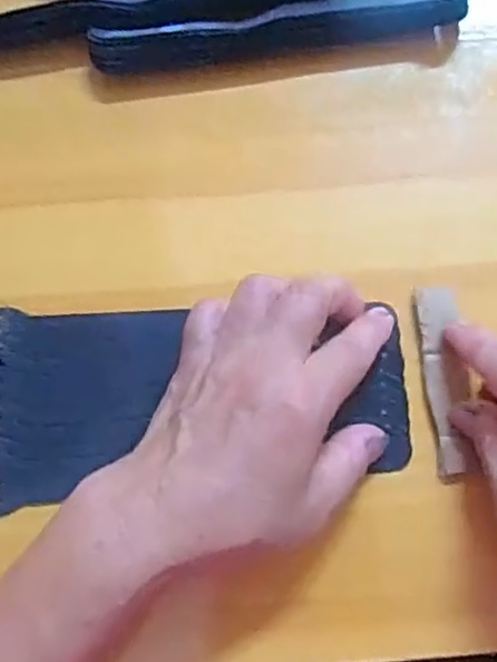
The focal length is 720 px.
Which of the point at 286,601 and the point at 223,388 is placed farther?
the point at 286,601

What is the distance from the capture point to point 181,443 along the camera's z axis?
284mm

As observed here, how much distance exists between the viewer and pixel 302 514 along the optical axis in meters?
0.288

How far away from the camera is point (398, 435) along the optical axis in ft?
1.096

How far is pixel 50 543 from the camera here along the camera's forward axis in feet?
0.934

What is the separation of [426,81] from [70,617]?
29.7cm

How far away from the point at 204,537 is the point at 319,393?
0.068m

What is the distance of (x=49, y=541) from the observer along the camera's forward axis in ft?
0.936

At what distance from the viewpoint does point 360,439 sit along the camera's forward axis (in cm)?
31.9

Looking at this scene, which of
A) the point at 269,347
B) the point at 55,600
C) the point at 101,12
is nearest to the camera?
the point at 55,600

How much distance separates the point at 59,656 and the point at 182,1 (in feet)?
0.980

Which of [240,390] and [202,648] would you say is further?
[202,648]

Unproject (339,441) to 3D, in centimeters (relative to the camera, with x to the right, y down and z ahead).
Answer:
(4.0, 4.7, 31.4)

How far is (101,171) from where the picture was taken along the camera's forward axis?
15.58 inches

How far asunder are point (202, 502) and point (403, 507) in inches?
4.23

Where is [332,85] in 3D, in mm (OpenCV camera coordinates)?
(46, -134, 377)

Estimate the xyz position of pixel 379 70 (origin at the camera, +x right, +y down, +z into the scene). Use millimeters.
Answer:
(71, -141, 373)

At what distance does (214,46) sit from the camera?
374 mm

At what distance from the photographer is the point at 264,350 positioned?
30.6 centimetres

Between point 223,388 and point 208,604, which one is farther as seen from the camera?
point 208,604

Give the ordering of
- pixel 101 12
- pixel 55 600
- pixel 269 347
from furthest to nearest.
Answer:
pixel 101 12 > pixel 269 347 > pixel 55 600

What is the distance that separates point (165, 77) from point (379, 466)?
0.754ft
